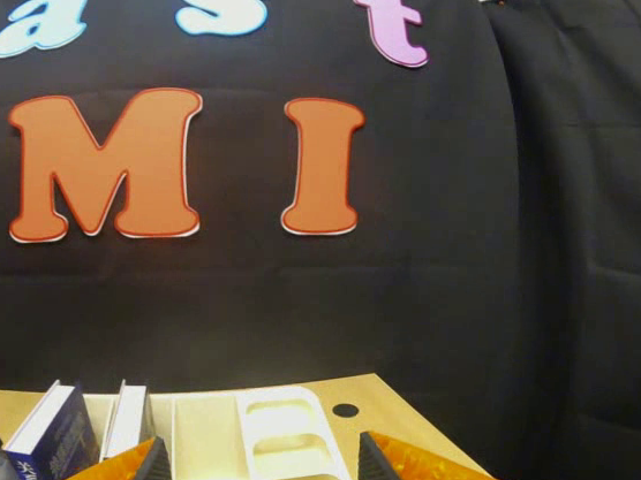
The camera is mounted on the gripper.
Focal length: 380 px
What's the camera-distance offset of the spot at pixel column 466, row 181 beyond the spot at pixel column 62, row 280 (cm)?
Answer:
26.3 cm
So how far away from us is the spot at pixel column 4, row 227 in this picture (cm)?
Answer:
49.0 cm
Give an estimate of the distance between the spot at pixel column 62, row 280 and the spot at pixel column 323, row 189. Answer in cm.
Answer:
53.1 cm
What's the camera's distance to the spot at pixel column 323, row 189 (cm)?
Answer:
70.1 cm
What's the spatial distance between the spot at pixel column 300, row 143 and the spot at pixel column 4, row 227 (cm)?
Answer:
58.1 cm
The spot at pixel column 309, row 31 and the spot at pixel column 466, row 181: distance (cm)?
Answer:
50.1 cm
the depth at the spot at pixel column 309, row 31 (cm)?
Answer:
63.2 cm
